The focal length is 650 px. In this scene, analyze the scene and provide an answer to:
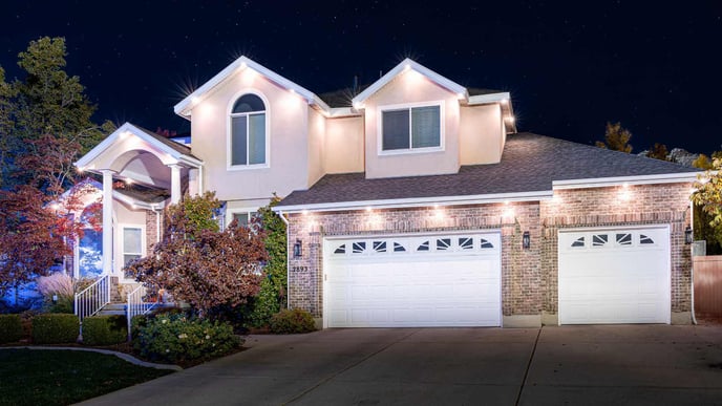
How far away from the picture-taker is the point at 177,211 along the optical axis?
1427 cm

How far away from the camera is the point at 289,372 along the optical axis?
1056cm

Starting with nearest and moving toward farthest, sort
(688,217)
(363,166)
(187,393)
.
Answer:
(187,393) → (688,217) → (363,166)

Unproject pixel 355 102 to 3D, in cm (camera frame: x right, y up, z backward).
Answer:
(-16, 279, -1809)

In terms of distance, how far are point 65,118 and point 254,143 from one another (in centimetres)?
1033

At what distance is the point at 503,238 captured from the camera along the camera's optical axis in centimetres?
1505

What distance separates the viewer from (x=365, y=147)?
1819 cm

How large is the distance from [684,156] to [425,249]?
31.9 metres

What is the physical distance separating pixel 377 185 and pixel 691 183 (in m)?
7.42

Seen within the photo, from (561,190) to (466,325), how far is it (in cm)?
390

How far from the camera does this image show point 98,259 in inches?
792

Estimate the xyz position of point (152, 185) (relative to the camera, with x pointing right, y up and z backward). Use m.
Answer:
(-6.67, 0.57, -20.94)

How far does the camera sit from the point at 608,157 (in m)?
16.5

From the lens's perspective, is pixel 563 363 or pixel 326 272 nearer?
pixel 563 363

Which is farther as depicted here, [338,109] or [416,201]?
[338,109]

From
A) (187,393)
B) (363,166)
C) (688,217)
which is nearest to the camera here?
(187,393)

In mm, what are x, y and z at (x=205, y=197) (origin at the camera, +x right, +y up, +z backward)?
(-4191, 141, -17578)

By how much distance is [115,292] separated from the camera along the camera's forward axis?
18.1 metres

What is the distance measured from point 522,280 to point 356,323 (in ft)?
13.7

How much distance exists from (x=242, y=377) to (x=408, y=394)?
9.96 feet

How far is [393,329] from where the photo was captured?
15375 millimetres

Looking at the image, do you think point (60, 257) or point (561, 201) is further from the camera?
point (60, 257)

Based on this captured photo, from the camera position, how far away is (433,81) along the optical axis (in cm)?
1761
